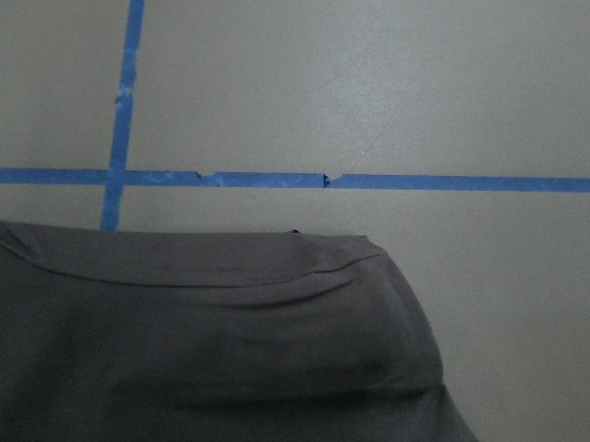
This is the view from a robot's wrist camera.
> Which is closer to the camera if you compare the surface at 520,417 and the surface at 277,122?
I'd say the surface at 520,417.
> does the camera sit more than 4.6 inches from the surface at 34,198
yes
> distance camera the surface at 53,75
(in inches)
I'd estimate 10.8 inches.
> Looking at this photo, what's the depth of the surface at 395,182, in inches?
I'd estimate 10.7 inches.
> If I drew a straight line from the surface at 34,198 to the surface at 277,122, how long would it be, in inches?
It comes to 5.9 inches.
> Report the depth value at the surface at 299,171. (in inches)
Close to 10.5 inches.
